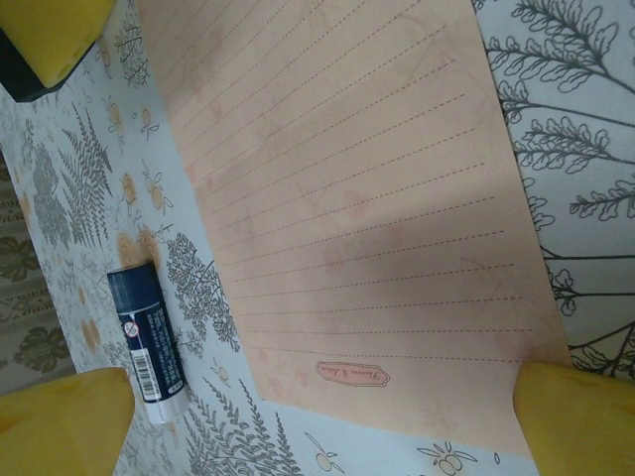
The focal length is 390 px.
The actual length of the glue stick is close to 9.7 centimetres.
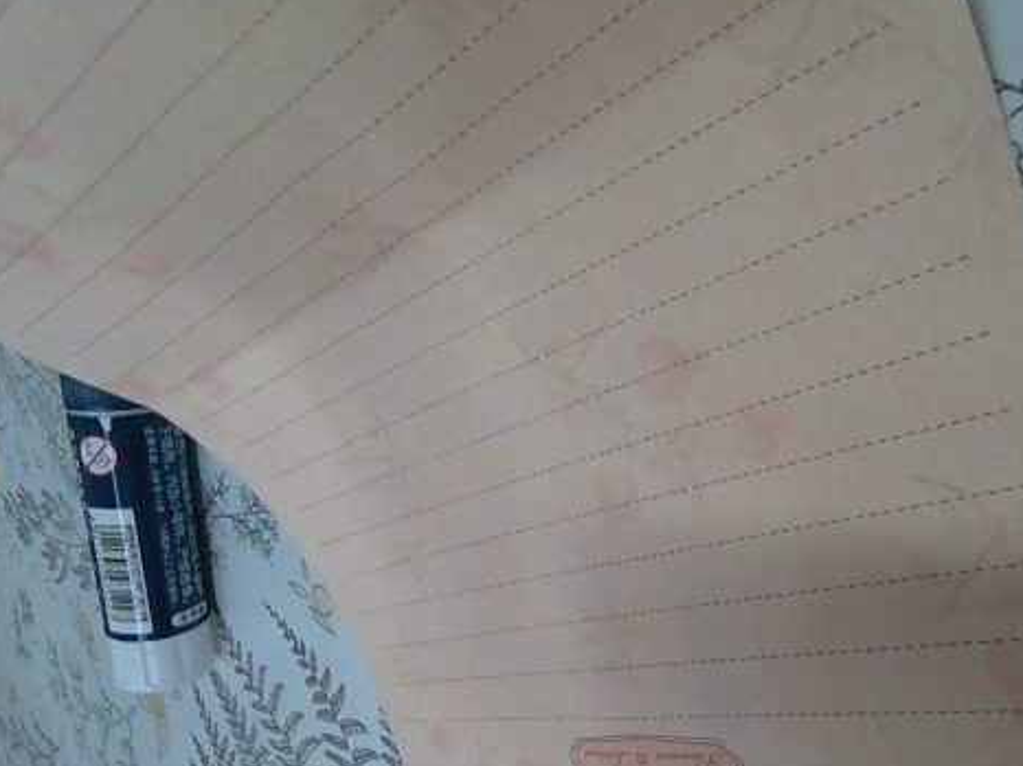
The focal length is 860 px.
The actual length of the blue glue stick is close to 7.3 centimetres.
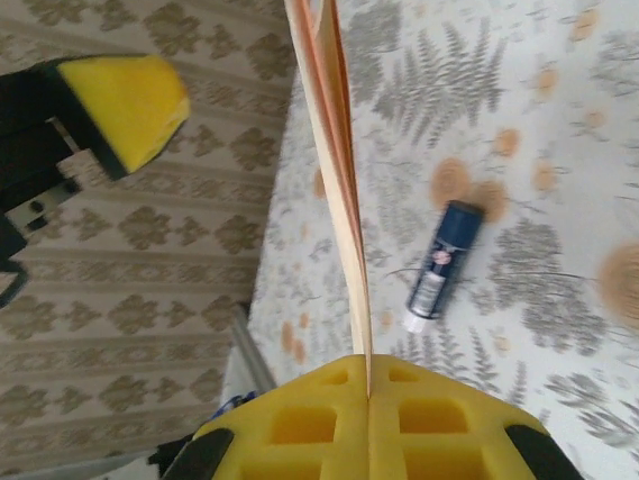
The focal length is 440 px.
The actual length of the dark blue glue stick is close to 9.9 centimetres.
